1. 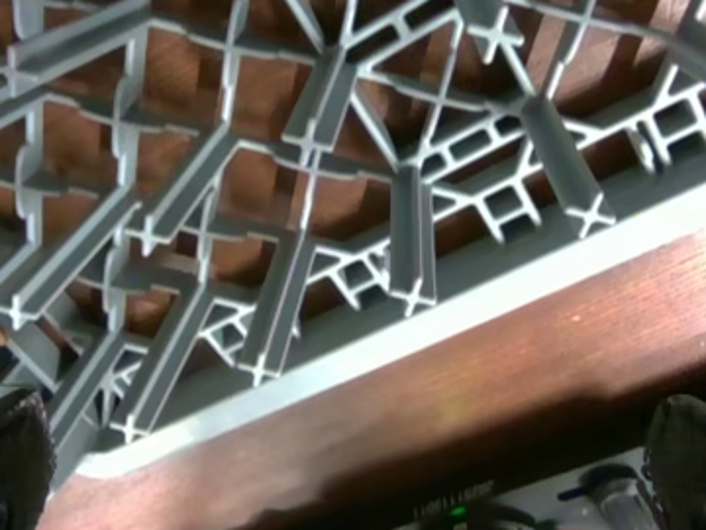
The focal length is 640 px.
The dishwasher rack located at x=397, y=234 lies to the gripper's right.
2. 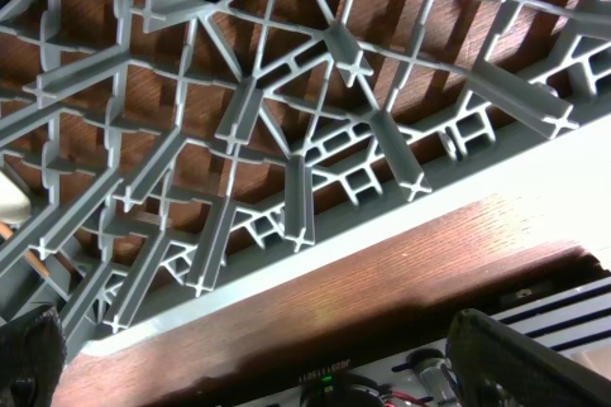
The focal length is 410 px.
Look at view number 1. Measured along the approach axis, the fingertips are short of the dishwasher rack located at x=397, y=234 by 11 cm.
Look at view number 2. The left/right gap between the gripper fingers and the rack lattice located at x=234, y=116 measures 1 cm to the left.
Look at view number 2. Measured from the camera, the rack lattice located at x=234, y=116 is 17 cm away.
